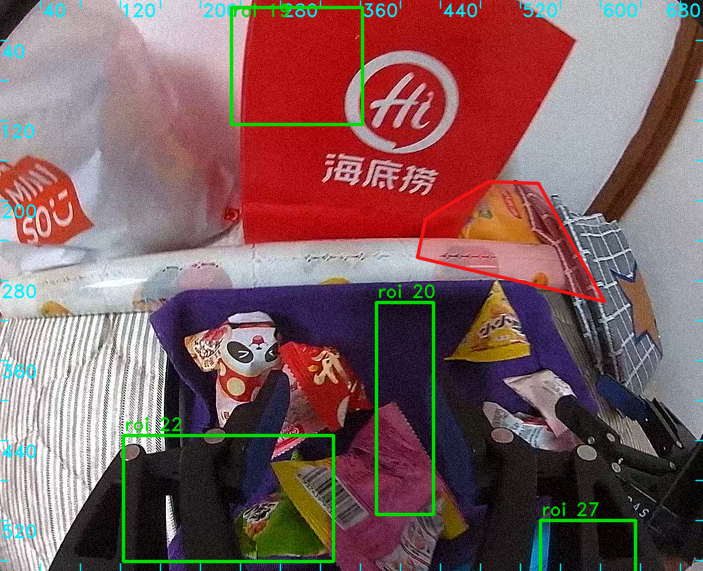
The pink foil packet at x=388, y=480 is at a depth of 0.122 m.
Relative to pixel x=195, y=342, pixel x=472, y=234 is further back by 0.149 m.
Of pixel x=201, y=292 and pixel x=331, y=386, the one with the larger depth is pixel x=201, y=292.
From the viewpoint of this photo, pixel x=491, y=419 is 0.190 m away.
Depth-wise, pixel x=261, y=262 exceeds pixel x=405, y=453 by 0.068 m.
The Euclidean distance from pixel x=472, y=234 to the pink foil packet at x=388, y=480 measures 0.268 m.
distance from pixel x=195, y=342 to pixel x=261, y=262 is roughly 0.075 m
